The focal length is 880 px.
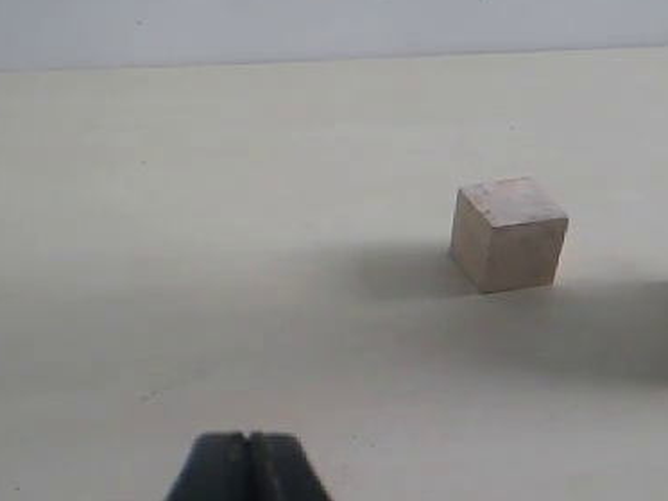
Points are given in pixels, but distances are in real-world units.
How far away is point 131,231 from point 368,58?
0.284 m

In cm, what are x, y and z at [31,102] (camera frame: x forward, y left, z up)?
(60.1, 21.1, 10.3)

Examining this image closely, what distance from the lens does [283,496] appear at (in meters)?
0.096

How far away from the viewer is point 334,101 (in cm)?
62.0

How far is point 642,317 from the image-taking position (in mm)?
437

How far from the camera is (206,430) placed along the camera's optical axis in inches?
14.12

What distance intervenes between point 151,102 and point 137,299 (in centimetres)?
22.3

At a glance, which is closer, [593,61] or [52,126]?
[52,126]

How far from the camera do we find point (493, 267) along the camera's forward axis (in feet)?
1.436

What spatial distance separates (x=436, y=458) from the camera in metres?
0.354

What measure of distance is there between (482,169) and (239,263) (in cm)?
17.5

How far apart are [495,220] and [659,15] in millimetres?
366

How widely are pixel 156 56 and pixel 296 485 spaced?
1.954ft

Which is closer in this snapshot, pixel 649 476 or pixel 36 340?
pixel 649 476

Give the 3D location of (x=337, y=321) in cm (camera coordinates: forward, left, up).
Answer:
(42.2, -0.2, -3.4)

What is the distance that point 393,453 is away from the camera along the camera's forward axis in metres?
0.355

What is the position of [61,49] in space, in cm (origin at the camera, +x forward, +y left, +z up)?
(63.9, 20.1, 14.9)

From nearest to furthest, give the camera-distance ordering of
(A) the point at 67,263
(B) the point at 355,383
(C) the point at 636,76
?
(B) the point at 355,383 < (A) the point at 67,263 < (C) the point at 636,76

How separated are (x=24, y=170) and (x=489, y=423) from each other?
31.9 centimetres

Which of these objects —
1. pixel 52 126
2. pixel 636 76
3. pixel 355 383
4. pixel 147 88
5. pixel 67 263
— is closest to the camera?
pixel 355 383

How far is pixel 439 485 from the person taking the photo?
13.51 inches

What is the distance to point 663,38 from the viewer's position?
71.9 centimetres

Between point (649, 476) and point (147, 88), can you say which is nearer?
point (649, 476)
